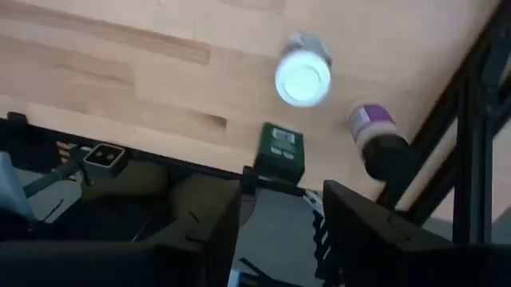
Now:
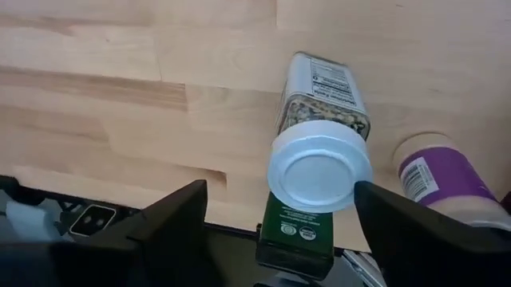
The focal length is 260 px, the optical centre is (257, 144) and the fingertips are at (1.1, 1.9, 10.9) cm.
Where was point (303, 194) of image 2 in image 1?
[293, 91]
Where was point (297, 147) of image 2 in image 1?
[295, 60]
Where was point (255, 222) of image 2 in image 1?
[242, 164]
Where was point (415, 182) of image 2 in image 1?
[357, 120]
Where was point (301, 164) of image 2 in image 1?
[296, 71]
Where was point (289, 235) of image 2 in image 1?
[276, 154]
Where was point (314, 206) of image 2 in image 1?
[298, 101]
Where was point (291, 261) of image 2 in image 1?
[276, 169]
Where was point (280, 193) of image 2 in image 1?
[281, 90]
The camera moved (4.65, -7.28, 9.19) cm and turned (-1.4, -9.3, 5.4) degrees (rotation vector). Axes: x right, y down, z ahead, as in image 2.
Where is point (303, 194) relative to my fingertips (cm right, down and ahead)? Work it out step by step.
Same point in image 1: (293, 91)
Lens distortion: small
With the camera's turn undone = (293, 91) rotated by (1.4, 9.3, -5.4) degrees = (332, 77)
Parallax in y = 77 - 194 = -117 px
Pixels from centre = 77 - 144 = -67 px
Depth = (focal length * move down - pixels from centre * move ahead) / parallax = (260 * (-7.28) - (-67) * 9.19) / (-117) = (-1892.8 - (-615.73)) / (-117) = -1277.07 / (-117) = 10.9 cm
Right of the camera = (x - centre x) * depth / focal length = (303 - 257) * 10.9 / 260 = 1.9 cm
Down from the camera = (y - centre y) * depth / focal length = (194 - 144) * 10.9 / 260 = 2.1 cm
From the fingertips = (right, down, depth) - fingertips = (1.9, 2.1, 10.9) - (1.1, 1.9, 10.9) = (0.8, 0.2, 0.0) cm
Between the fingers? yes
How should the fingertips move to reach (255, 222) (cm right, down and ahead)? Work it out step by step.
Same point in image 1: (242, 164)
Lens distortion: small
With the camera's turn undone = (242, 164) rotated by (1.4, 9.3, -5.4) degrees = (286, 157)
Parallax in y = 157 - 222 = -65 px
Pixels from centre = 157 - 144 = 13 px
Depth = (focal length * move down - pixels from centre * move ahead) / parallax = (260 * (-7.28) - 13 * 9.19) / (-65) = (-1892.8 - 119.47) / (-65) = -2012.27 / (-65) = 31.0 cm
Right of the camera = (x - centre x) * depth / focal length = (255 - 257) * 31.0 / 260 = -0.2 cm
Down from the camera = (y - centre y) * depth / focal length = (222 - 144) * 31.0 / 260 = 9.3 cm
From the fingertips = (right, down, depth) - fingertips = (-0.2, 9.3, 31.0) - (1.1, 1.9, 10.9) = (-1.3, 7.4, 20.1) cm
Between the fingers? no
